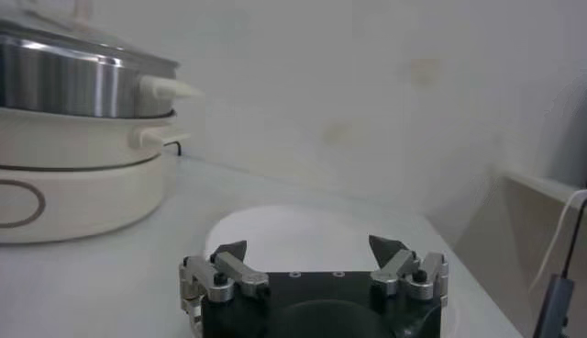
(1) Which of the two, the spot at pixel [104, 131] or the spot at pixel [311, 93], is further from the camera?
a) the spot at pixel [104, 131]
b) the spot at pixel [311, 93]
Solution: b) the spot at pixel [311, 93]
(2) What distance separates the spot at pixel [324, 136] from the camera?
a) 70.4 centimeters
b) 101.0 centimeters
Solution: a) 70.4 centimeters
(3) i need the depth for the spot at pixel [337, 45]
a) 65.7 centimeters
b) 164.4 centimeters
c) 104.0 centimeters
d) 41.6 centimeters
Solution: a) 65.7 centimeters
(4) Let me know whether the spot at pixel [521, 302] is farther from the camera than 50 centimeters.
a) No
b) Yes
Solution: b) Yes
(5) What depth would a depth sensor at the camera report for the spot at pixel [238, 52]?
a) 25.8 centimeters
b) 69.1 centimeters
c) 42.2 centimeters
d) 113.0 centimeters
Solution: b) 69.1 centimeters
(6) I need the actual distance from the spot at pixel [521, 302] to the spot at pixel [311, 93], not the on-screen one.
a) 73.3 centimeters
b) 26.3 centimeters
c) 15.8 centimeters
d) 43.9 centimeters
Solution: a) 73.3 centimeters
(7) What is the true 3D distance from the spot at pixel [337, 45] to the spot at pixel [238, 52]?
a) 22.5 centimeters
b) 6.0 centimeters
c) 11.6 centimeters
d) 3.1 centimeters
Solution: a) 22.5 centimeters
